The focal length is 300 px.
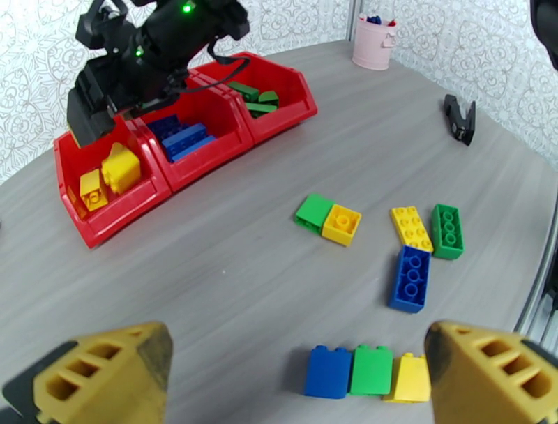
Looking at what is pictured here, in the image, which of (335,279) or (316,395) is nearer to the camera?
(316,395)

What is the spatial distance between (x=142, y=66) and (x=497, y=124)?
675 mm

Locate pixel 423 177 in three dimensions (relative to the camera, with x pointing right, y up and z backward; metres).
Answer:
(0.185, 0.038, -0.381)

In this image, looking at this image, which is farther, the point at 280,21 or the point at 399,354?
the point at 280,21

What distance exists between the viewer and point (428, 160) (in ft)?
1.33

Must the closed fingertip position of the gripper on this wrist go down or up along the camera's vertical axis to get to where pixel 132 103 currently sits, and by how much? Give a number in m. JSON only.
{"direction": "up", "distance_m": 0.136}

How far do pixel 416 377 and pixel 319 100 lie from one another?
0.45 m

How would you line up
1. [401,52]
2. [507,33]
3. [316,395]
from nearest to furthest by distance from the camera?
[316,395]
[507,33]
[401,52]

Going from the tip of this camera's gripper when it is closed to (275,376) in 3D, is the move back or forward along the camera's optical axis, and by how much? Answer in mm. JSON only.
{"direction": "forward", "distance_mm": 126}

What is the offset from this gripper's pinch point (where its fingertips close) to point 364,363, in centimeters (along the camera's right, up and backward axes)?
(5.4, -7.7, -10.8)

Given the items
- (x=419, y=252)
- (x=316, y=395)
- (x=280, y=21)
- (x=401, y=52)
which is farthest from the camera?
(x=401, y=52)

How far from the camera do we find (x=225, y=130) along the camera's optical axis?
0.38 metres

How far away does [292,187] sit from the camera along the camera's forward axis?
1.171ft

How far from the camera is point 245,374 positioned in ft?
0.71

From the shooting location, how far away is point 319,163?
1.271ft

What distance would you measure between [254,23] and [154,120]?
367 millimetres

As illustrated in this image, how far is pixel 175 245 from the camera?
0.30 m

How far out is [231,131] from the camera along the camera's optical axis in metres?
0.37

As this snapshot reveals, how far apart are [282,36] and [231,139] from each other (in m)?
0.47

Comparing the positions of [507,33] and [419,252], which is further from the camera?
[507,33]

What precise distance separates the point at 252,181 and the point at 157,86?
17.9cm

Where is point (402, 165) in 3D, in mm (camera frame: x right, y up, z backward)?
(158, 55, -393)

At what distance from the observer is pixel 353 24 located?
2.484 ft

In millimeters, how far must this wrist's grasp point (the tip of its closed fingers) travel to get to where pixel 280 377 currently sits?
161

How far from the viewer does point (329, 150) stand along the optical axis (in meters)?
0.41

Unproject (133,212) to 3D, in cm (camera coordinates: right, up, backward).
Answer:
(-17.5, -0.9, -28.7)
